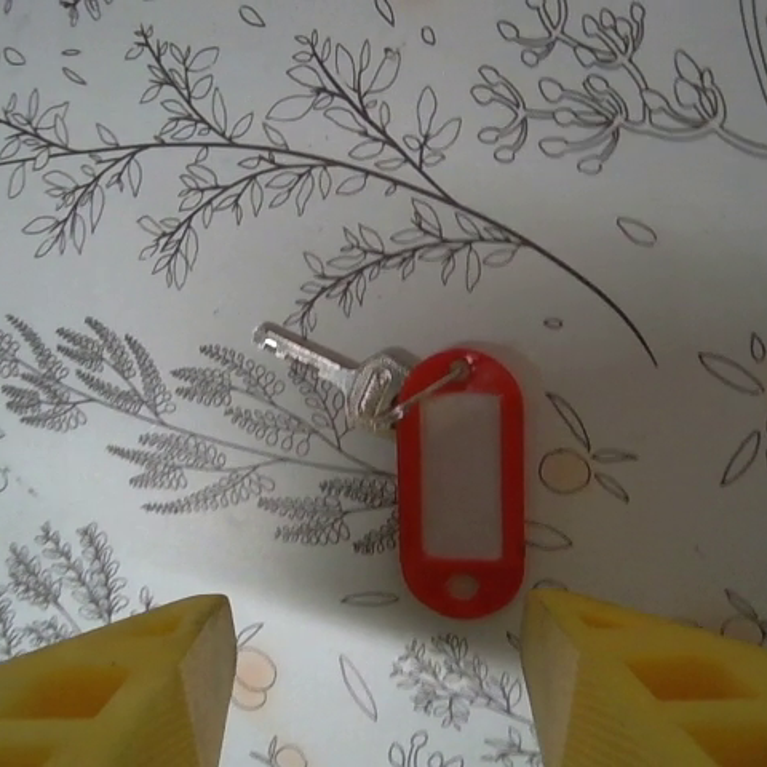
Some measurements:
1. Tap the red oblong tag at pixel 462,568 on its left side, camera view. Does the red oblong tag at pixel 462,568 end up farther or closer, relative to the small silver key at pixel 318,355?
farther
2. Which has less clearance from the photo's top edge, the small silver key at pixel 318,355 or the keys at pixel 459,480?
the small silver key
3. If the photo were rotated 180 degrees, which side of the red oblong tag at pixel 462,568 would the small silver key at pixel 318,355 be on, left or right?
right
